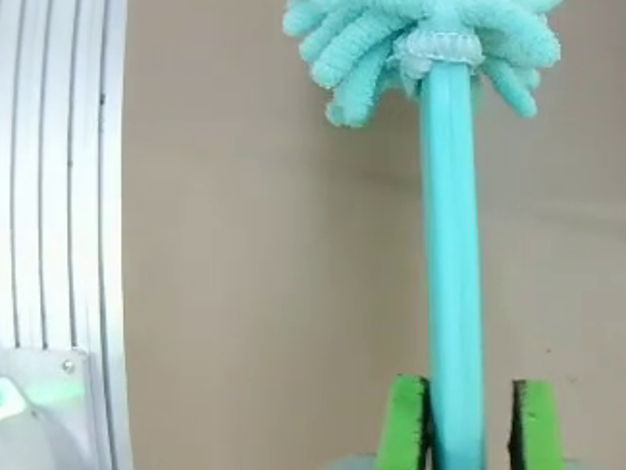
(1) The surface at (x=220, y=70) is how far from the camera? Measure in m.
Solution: 0.404m
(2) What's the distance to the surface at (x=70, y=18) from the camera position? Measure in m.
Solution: 0.483m
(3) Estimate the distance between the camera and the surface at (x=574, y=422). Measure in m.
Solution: 0.394m
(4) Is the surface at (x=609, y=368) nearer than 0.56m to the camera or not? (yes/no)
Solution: yes
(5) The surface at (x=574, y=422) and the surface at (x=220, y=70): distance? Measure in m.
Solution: 0.298m
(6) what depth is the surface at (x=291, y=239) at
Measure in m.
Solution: 0.398m
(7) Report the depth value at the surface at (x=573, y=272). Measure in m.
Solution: 0.392m
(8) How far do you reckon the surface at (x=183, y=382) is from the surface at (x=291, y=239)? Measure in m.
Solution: 0.108m
